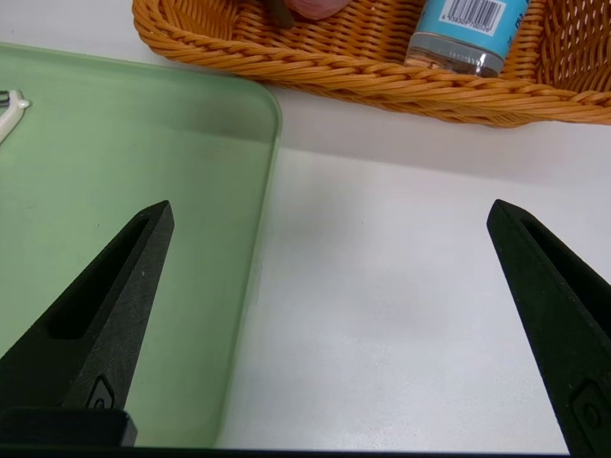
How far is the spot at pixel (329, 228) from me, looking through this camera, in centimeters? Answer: Seen from the camera, the spot at pixel (329, 228) lies at a depth of 29.0 centimeters.
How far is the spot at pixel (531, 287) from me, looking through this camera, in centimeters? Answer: Seen from the camera, the spot at pixel (531, 287) lies at a depth of 9.6 centimeters.
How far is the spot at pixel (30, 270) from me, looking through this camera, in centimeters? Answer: Seen from the camera, the spot at pixel (30, 270) lies at a depth of 27.9 centimeters.
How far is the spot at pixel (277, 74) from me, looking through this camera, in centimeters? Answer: Seen from the camera, the spot at pixel (277, 74) lies at a depth of 22.2 centimeters.
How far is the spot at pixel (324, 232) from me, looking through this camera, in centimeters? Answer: Seen from the camera, the spot at pixel (324, 232) lies at a depth of 28.9 centimeters.
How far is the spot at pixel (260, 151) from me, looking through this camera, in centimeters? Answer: Seen from the camera, the spot at pixel (260, 151) lies at a depth of 29.9 centimeters.
